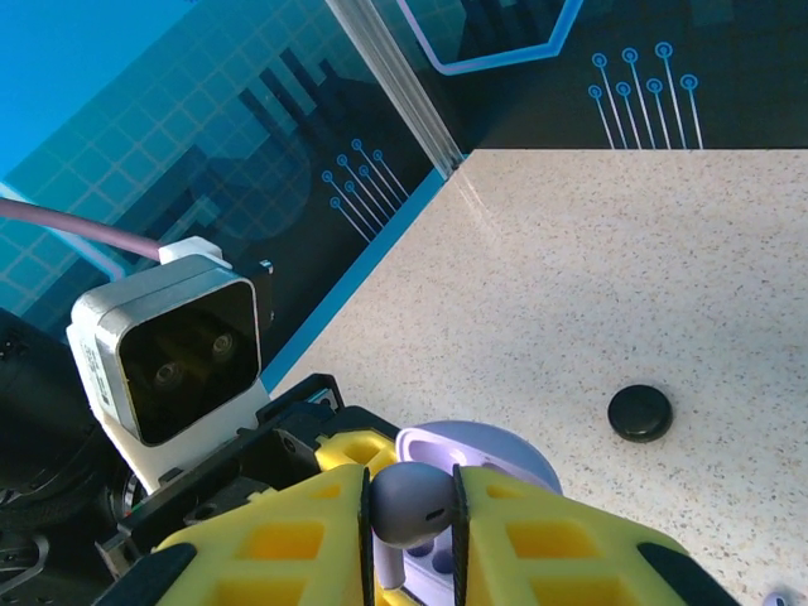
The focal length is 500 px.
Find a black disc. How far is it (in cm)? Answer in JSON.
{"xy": [640, 410], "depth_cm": 39.6}
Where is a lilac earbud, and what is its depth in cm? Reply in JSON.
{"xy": [413, 498], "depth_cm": 8.2}
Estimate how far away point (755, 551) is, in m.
0.32
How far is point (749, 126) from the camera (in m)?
0.50
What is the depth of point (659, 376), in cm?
42.2
